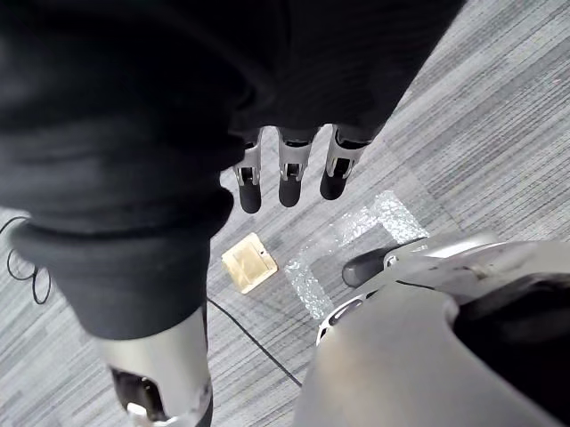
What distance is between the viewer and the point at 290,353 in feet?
1.973

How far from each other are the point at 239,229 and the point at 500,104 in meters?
0.611

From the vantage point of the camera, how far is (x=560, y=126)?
19.79 inches

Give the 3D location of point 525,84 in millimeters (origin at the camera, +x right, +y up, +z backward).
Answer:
(498, 282, -523)

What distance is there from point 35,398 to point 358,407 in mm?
1184

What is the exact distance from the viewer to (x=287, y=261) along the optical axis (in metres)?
0.615

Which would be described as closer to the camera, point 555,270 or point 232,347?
point 555,270

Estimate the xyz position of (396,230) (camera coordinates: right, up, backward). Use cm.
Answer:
(25.0, -1.1, -55.9)

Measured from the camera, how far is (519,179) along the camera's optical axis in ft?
1.687

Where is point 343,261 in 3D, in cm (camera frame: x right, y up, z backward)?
(14.4, -7.9, -58.0)

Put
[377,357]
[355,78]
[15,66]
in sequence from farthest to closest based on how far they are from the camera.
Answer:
1. [377,357]
2. [355,78]
3. [15,66]

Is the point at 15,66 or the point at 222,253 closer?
the point at 15,66

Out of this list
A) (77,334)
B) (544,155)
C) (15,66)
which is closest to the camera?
(15,66)

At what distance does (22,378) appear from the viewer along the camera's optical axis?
84.0 centimetres

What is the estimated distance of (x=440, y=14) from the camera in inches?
2.04

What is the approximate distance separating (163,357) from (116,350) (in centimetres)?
1.1

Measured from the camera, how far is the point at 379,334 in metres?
0.102

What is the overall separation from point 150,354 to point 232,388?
68.0cm

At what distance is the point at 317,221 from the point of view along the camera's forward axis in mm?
601

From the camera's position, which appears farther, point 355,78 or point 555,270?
point 555,270

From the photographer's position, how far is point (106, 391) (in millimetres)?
734

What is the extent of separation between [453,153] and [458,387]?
0.608 meters
